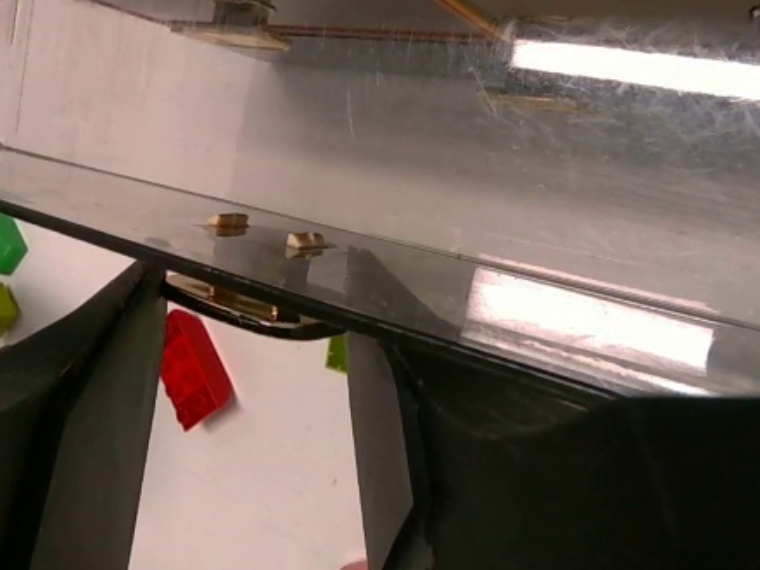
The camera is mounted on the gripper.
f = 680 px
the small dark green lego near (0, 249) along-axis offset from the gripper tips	0.212 m
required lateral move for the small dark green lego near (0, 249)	left
